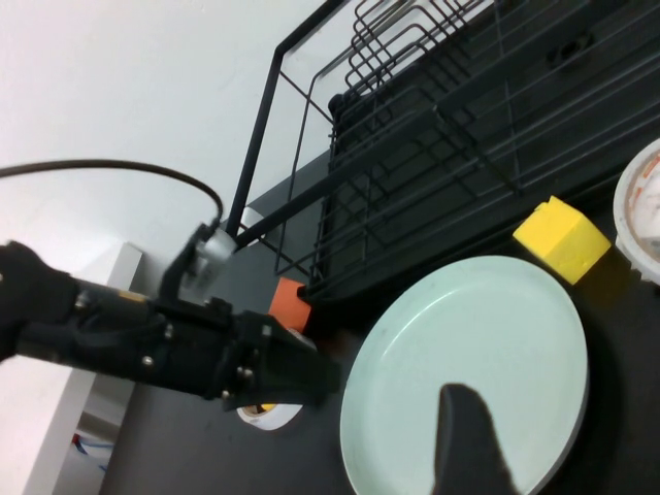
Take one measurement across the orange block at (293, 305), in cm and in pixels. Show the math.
Physical size ≈ 3.8 cm
Edge pixels: (272, 299), (310, 311)
Apparent size = √((310 − 272)² + (311 − 299)²) = 40 px
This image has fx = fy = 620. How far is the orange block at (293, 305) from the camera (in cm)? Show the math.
Distance from the camera = focal length × physical size / apparent size = 620 × 3.8 / 40 = 58.9 cm
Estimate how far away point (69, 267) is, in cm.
106.4
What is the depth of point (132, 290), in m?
1.056
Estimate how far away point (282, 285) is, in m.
0.592
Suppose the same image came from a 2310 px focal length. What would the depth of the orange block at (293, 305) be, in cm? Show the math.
Distance from the camera = focal length × physical size / apparent size = 2310 × 3.8 / 40 = 219.4 cm
